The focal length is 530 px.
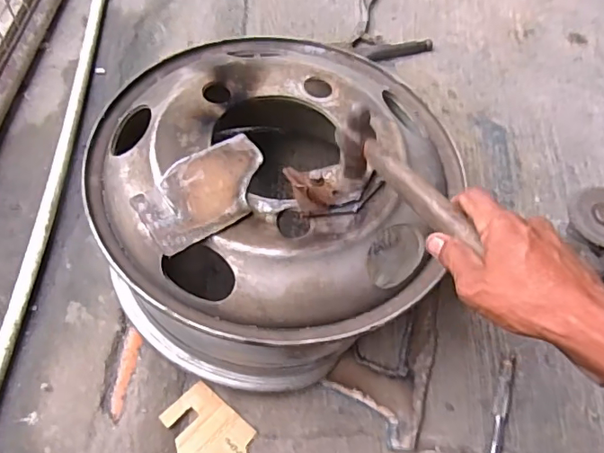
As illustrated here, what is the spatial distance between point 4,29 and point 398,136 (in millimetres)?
675

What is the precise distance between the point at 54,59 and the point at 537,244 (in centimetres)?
87.1

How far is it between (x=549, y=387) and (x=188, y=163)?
21.16 inches

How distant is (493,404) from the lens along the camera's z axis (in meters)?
0.68

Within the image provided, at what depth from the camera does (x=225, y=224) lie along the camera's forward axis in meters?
0.52

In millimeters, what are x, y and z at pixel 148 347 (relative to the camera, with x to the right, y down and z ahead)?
(-199, 157, 661)

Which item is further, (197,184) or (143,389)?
(143,389)

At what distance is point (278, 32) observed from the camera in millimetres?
1040

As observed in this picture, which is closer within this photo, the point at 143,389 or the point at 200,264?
the point at 143,389

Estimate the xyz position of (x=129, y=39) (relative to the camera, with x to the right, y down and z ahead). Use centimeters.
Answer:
(-32.0, -34.5, 97.2)

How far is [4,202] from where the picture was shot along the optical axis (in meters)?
0.78

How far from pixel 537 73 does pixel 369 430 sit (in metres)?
0.74

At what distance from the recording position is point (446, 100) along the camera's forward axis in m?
0.97

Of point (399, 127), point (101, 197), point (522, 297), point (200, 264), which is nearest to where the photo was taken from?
point (522, 297)

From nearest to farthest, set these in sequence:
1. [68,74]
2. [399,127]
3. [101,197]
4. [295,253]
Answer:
[295,253]
[101,197]
[399,127]
[68,74]

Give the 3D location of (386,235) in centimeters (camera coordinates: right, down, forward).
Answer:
(12.2, 1.5, 79.2)

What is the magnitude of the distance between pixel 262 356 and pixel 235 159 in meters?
0.23

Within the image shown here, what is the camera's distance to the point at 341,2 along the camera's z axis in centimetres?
108.5

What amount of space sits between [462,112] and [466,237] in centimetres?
57.4

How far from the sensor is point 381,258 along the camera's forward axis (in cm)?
71.8

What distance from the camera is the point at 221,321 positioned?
515 mm

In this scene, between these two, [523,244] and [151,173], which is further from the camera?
[151,173]

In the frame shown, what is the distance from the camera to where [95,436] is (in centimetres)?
58.5
